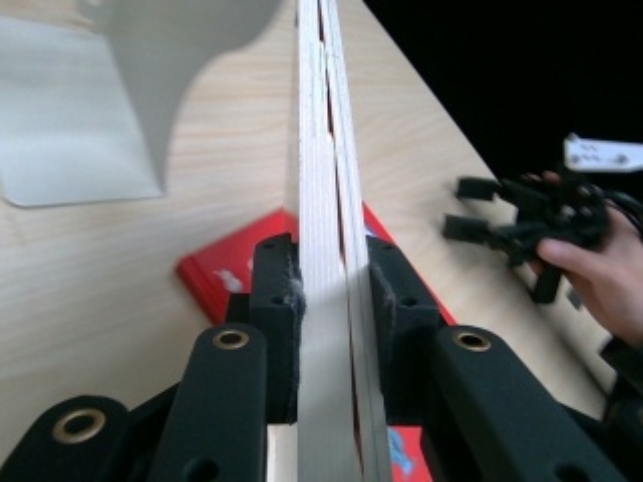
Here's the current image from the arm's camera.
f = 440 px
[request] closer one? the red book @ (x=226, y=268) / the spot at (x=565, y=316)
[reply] The red book @ (x=226, y=268).
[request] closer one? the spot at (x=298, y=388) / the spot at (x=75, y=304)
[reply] The spot at (x=298, y=388).
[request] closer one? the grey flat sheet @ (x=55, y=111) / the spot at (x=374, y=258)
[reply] The spot at (x=374, y=258).
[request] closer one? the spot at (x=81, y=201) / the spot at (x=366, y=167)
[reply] The spot at (x=81, y=201).
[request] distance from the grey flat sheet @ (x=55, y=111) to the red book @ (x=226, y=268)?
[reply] 137 millimeters.
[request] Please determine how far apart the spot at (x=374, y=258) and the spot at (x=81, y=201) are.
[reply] 193 millimeters.
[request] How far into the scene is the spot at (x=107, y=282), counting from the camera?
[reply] 215 millimeters.
